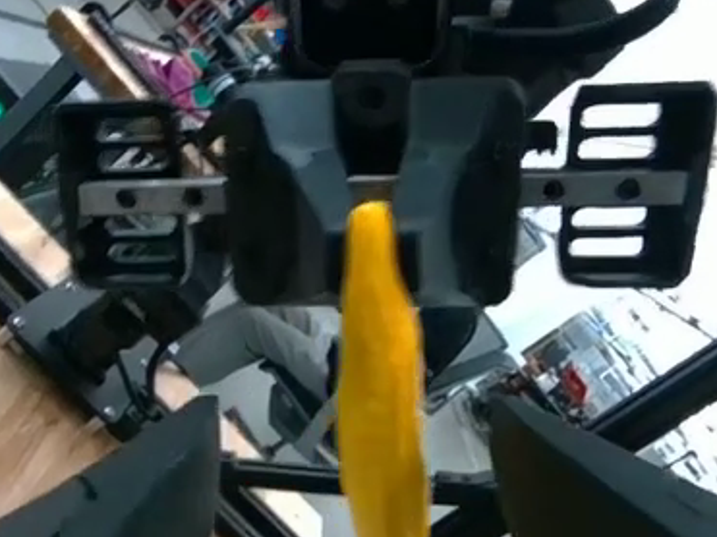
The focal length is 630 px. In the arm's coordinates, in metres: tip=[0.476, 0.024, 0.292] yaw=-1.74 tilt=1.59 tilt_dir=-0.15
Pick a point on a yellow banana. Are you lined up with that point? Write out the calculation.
Yellow banana: pixel (387, 491)
Spot straight below the gripper: (369, 429)
Offset right in the picture ≈ 0.009 m
Offset up in the picture ≈ -0.005 m
Picture right, in the arm's axes = (cos(yaw), sin(yaw)) = (cos(-1.74), sin(-1.74)) = (-0.168, -0.986)
Picture up, in the arm's axes = (-sin(yaw), cos(yaw)) = (0.986, -0.168)
Move = offset right × picture right + offset up × picture up = 0.009 × (-0.168, -0.986) + (-0.005) × (0.986, -0.168) = (-0.006, -0.008) m
Target = tip + move = (0.476, 0.024) + (-0.006, -0.008) = (0.470, 0.016) m
Length of the move = √((-0.006)² + (-0.008)²) = 0.010 m
Lined up (within 0.02 m)? 0.010 < 0.02, so yes
